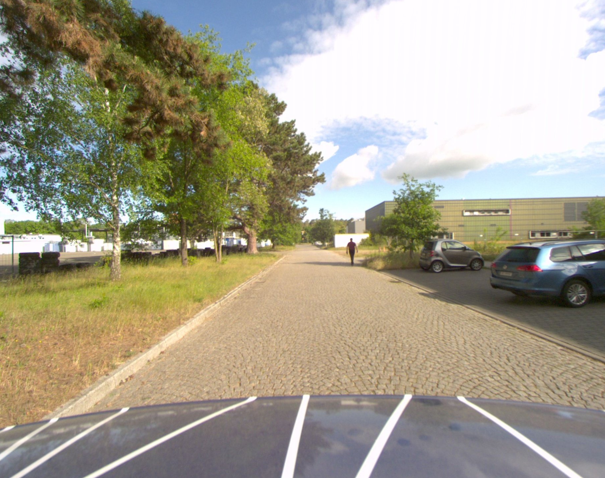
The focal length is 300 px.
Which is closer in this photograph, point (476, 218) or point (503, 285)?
point (503, 285)

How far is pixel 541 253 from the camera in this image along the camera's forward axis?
22.2 ft

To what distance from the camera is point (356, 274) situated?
1509 cm

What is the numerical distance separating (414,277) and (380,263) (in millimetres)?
3615

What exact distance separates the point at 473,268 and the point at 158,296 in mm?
13175

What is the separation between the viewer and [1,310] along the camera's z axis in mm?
6336

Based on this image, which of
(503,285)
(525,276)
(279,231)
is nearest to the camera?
(525,276)

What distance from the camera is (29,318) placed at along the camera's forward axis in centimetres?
562

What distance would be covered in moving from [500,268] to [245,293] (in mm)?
7674

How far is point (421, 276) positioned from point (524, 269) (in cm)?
696

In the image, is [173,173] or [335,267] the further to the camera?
[335,267]

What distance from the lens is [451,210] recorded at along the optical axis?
68.8 m

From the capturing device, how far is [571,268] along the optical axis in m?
6.50

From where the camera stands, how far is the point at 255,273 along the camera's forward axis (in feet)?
49.8

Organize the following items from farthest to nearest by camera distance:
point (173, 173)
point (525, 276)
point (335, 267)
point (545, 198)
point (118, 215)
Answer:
point (545, 198)
point (335, 267)
point (173, 173)
point (118, 215)
point (525, 276)

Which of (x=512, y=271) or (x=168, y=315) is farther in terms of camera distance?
(x=512, y=271)

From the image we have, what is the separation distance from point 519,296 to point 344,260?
18321mm

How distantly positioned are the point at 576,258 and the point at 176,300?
9340 mm

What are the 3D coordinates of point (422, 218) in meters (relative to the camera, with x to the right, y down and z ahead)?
(7.25, -1.24, 18.07)

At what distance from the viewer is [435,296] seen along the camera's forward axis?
915 centimetres

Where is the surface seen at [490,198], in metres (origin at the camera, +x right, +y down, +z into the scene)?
(43.16, -9.20, 68.66)

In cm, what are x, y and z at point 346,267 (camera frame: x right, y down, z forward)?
(272, 178, 1832)

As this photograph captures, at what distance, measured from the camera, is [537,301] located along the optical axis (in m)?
6.57
